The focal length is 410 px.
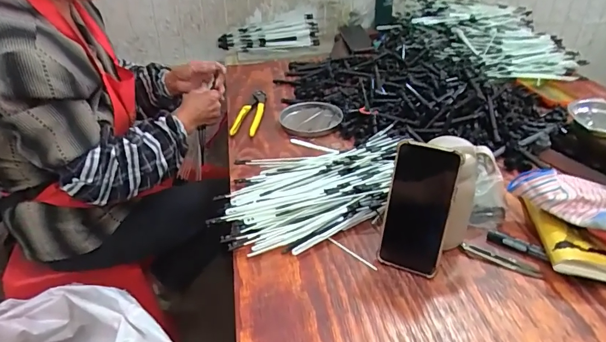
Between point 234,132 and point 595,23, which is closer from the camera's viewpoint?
point 234,132

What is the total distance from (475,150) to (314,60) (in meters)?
0.739

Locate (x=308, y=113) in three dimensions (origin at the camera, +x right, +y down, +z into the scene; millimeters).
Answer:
(13, -126, 891)

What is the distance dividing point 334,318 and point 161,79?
70.9cm

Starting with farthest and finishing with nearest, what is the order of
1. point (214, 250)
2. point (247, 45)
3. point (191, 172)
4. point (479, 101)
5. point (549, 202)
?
point (247, 45) > point (191, 172) > point (214, 250) > point (479, 101) > point (549, 202)

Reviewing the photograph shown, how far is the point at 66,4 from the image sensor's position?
700 millimetres

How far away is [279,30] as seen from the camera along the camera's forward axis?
4.262 feet

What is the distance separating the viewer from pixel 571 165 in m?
0.722

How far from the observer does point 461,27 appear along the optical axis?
111.0 centimetres

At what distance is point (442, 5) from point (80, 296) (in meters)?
1.225

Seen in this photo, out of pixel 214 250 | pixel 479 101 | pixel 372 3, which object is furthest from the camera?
pixel 372 3

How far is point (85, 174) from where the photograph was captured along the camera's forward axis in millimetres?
691

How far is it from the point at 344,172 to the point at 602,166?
0.445 meters

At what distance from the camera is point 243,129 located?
844 millimetres

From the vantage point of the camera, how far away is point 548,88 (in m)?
0.998

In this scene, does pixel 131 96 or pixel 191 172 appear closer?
pixel 131 96

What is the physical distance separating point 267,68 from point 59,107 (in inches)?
23.36

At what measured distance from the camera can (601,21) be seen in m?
1.658

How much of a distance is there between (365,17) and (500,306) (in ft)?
3.707

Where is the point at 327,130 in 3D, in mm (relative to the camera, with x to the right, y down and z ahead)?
(49, -83, 827)

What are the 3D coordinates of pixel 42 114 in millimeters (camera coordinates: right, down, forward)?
(-410, -88, 643)

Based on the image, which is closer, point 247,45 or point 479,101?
point 479,101

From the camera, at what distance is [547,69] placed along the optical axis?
1.026 m
